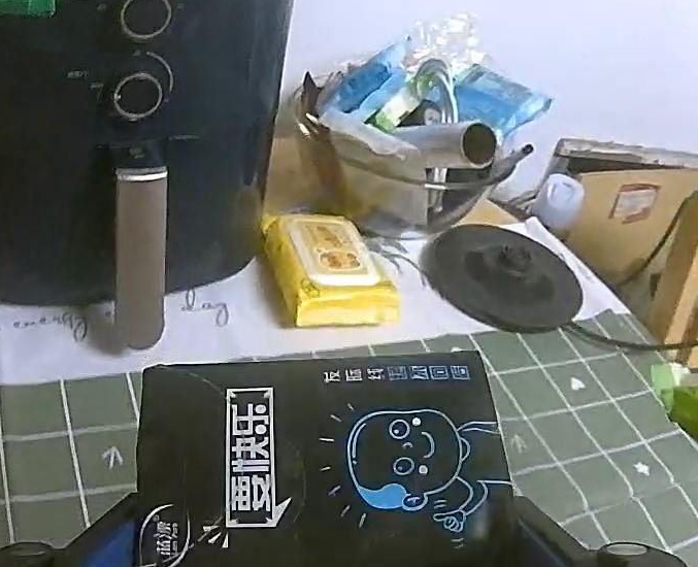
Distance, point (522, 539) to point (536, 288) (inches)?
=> 23.8 in
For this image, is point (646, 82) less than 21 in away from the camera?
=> Nope
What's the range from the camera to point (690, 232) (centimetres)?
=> 69.3 cm
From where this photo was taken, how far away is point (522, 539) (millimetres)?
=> 122 mm
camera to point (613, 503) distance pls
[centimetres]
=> 53.2 cm
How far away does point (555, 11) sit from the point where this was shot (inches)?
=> 38.5 in
